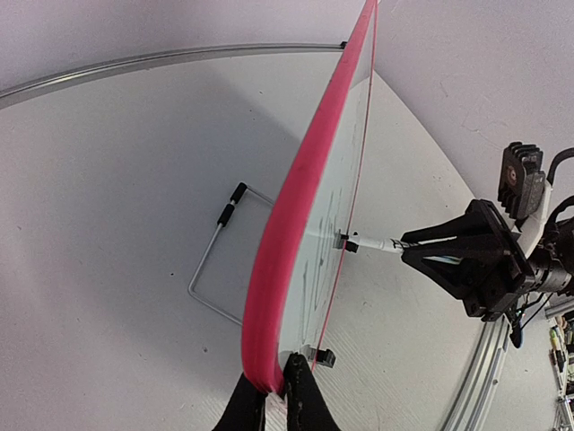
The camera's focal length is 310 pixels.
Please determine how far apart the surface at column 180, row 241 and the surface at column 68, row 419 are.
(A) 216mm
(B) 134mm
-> (A)
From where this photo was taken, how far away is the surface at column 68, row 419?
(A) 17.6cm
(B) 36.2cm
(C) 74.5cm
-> (A)
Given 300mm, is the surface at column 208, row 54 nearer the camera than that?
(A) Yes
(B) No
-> (B)
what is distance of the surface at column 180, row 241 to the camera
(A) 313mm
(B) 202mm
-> (A)
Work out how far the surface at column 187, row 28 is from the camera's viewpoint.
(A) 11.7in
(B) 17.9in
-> (B)
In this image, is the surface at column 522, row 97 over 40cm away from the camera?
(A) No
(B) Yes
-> (B)
